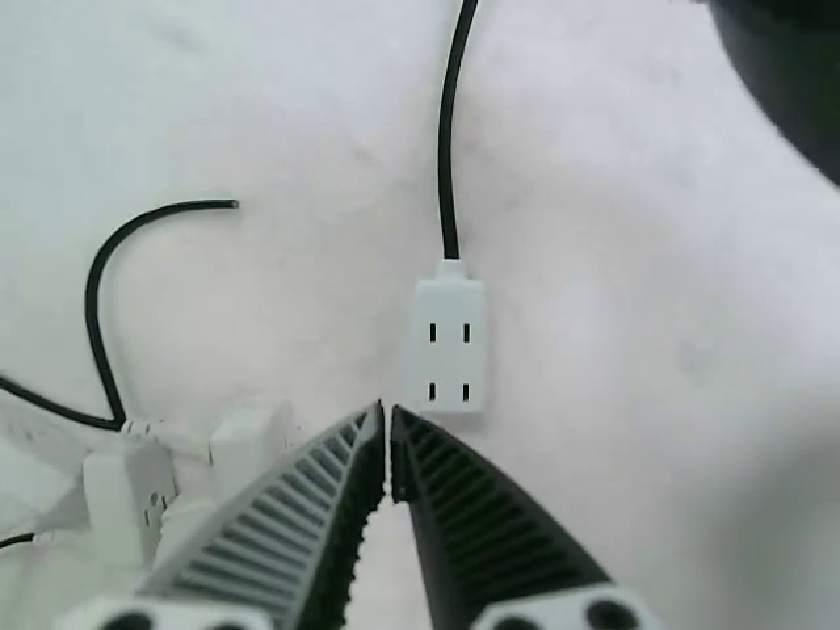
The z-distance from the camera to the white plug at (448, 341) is 212 millimetres.
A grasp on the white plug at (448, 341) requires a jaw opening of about 27 millimetres.
